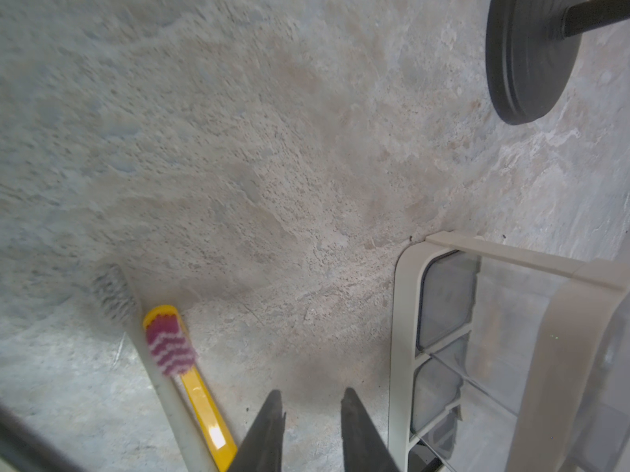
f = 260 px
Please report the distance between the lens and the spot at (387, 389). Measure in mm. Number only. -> 200
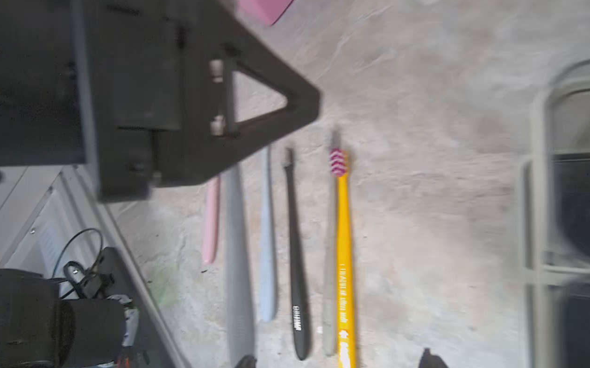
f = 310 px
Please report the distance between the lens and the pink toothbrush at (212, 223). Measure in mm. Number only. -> 362
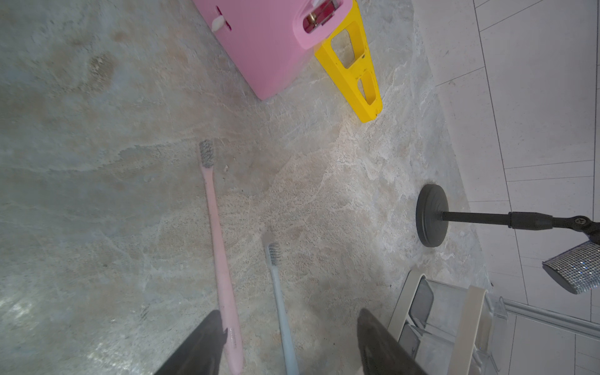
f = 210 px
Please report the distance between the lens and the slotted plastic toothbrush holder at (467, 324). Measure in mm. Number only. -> 268
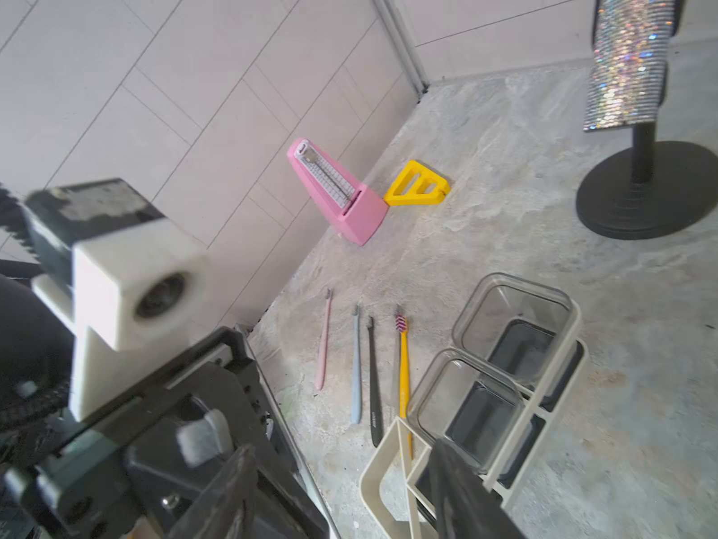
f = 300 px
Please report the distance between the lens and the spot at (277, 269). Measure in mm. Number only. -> 767
